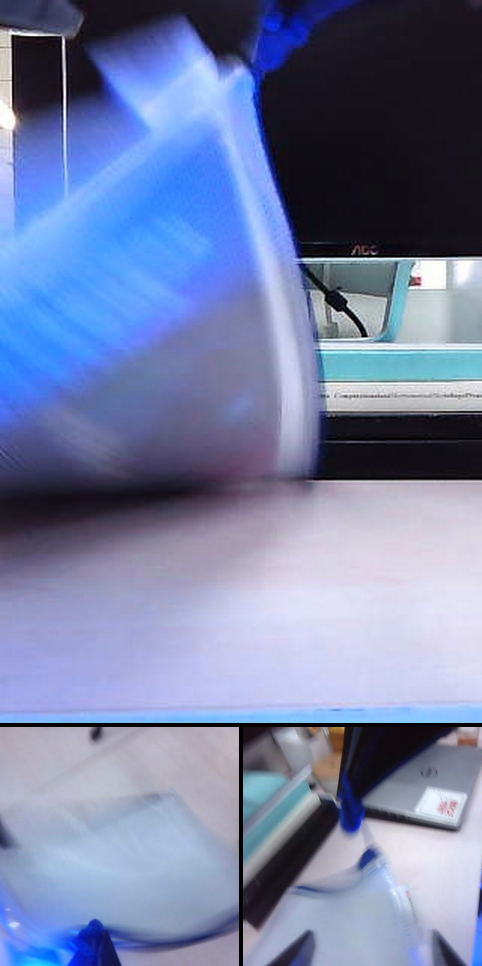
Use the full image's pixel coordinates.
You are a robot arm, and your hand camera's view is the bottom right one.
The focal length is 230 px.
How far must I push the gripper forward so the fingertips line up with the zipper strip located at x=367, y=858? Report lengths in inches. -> 12.0 inches
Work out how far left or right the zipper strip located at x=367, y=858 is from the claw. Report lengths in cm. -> 4.5 centimetres to the left
